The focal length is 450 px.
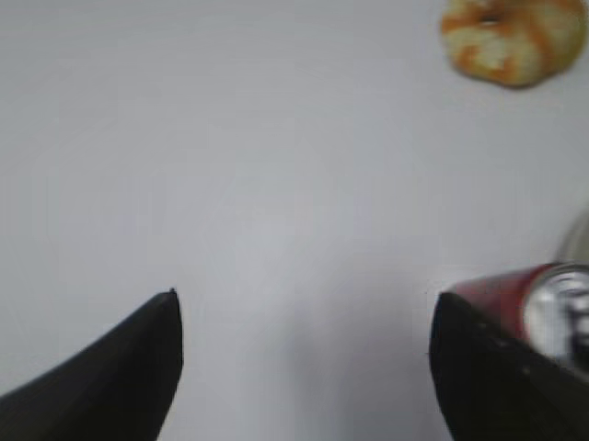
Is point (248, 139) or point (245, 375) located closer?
point (245, 375)

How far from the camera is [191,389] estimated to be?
1.065 feet

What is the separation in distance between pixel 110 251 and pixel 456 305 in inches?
11.89

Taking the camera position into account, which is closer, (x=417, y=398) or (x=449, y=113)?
(x=417, y=398)

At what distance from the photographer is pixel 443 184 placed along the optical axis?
0.346m

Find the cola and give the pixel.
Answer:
(529, 299)

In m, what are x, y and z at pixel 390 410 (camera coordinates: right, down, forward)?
(0.066, 0.141, 0.313)

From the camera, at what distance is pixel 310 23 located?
384 millimetres

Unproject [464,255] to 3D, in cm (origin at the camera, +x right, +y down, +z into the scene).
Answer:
(12.4, 3.7, 33.3)

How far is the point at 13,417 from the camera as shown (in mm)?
66

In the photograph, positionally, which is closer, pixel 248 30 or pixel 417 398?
pixel 417 398

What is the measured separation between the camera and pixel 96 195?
362 millimetres

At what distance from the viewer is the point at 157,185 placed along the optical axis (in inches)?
14.18

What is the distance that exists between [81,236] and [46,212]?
36 millimetres

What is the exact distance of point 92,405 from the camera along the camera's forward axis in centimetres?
7.4

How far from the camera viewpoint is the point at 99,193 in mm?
362

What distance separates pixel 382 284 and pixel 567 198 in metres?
0.151

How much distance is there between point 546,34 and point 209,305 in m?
0.323
